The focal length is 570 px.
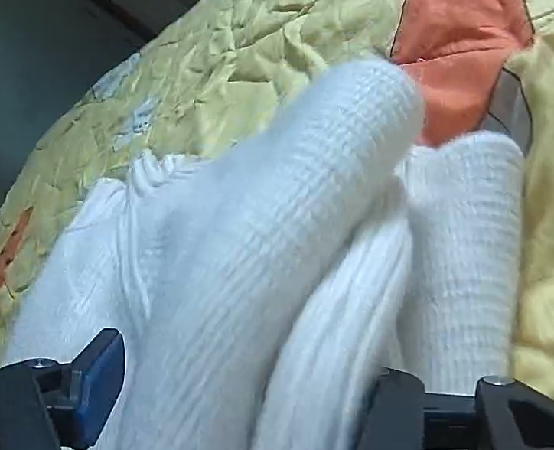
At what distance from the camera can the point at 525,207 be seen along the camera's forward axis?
0.571ft

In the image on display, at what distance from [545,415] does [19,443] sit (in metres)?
0.079

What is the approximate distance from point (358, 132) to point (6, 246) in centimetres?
66.1

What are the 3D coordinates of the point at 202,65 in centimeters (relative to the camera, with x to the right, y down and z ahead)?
(-6.6, -14.5, 49.9)

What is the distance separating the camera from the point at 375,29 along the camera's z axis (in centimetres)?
31.1

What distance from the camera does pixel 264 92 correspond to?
0.373 meters

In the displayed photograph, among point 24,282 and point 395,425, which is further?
point 24,282

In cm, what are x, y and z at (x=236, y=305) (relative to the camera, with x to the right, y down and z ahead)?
(-0.8, 1.6, 11.5)

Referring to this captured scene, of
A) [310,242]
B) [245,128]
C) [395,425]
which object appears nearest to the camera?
[395,425]

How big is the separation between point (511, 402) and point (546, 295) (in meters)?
0.082

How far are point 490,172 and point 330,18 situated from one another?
8.61 inches

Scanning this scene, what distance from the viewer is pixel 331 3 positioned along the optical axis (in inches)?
14.92

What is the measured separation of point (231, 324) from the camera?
113 mm

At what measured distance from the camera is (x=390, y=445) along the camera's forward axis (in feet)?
0.245

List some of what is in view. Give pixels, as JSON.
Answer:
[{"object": "knit garment", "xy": [297, 216]}]

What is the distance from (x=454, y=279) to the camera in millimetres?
152

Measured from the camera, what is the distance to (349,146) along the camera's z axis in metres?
0.138

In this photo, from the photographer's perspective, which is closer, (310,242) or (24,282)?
(310,242)
